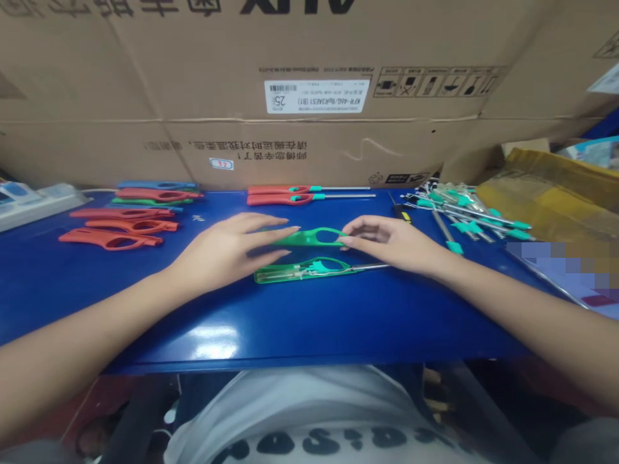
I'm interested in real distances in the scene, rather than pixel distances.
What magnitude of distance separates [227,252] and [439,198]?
0.433 metres

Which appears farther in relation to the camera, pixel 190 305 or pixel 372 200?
pixel 372 200

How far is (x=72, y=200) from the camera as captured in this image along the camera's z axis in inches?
14.25

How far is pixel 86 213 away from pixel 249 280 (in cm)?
33.0

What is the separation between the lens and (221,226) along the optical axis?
0.735ft

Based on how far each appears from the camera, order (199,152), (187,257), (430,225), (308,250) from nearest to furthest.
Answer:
(187,257), (308,250), (199,152), (430,225)

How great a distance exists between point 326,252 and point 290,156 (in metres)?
0.246

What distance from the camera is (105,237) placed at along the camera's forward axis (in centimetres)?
29.9

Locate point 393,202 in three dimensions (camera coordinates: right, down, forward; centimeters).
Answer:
(17.0, -8.1, 43.9)

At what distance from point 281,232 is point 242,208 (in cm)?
18.9

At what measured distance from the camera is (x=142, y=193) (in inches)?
14.39

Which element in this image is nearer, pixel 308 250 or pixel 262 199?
pixel 308 250

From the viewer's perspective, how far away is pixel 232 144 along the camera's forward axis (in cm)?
35.4

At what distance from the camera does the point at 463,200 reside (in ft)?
1.393

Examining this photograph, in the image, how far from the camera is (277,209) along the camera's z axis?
1.328 feet

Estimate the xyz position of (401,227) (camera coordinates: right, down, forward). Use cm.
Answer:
(10.8, -0.7, 25.4)

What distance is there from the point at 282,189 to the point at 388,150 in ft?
0.723

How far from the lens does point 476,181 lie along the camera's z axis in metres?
0.511

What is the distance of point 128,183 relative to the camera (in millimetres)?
388

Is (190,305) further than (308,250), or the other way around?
(308,250)

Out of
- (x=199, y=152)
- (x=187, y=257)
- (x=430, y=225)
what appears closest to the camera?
(x=187, y=257)

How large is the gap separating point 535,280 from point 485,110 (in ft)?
1.159

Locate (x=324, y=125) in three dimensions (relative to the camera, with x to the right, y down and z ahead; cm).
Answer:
(2.4, -22.7, 33.7)
